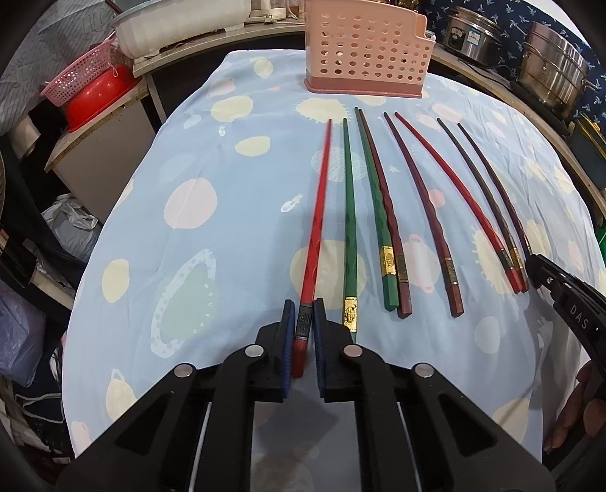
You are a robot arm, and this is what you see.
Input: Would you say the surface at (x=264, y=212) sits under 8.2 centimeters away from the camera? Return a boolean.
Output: false
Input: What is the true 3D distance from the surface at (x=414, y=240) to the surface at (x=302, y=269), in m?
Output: 0.081
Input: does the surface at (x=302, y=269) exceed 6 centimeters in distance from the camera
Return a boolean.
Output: true
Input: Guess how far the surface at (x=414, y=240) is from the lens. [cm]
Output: 15.1
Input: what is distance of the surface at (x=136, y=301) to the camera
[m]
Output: 0.122
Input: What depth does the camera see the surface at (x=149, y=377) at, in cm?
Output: 9.8
